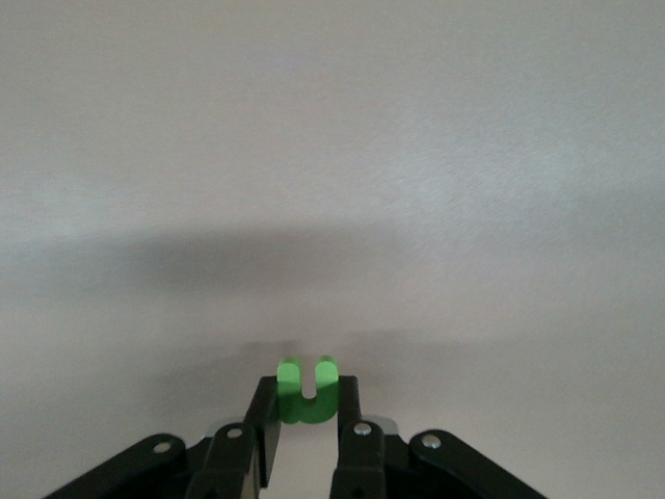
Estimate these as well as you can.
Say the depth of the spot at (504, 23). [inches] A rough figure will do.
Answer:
about 7 inches
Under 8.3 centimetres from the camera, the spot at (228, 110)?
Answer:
nope
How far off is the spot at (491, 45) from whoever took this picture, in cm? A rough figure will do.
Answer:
about 19 centimetres
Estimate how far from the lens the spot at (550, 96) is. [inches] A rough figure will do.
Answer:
about 7 inches
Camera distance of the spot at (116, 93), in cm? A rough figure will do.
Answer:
about 19 centimetres
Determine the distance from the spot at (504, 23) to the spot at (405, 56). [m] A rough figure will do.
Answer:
about 0.05 metres
